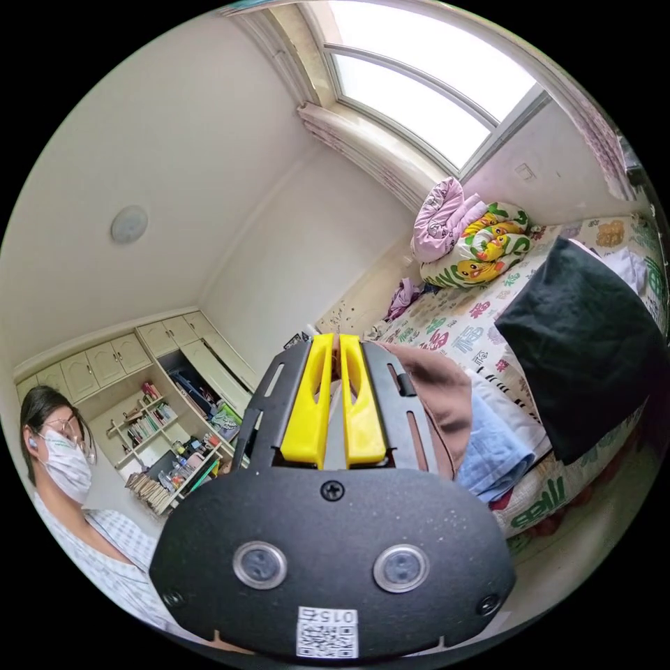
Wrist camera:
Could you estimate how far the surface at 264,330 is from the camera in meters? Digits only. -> 2.75
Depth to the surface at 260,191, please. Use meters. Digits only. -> 2.02
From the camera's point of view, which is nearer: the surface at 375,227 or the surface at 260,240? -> surface at 375,227
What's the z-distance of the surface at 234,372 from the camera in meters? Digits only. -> 2.67
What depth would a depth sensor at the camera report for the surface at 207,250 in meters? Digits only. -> 2.16
